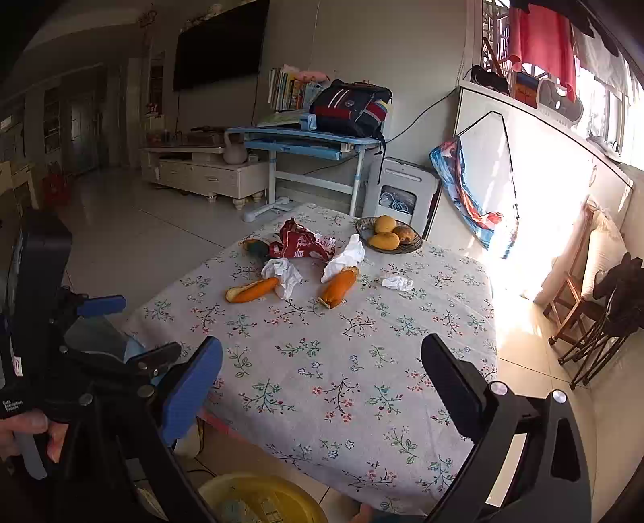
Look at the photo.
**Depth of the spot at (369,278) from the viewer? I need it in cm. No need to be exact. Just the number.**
41

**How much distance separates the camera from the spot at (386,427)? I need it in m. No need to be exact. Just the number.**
0.20

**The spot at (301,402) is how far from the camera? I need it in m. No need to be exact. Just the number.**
0.22

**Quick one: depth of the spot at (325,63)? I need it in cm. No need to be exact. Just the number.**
114

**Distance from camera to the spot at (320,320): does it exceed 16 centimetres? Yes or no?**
Yes.

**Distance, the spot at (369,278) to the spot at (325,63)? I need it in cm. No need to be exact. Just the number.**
149

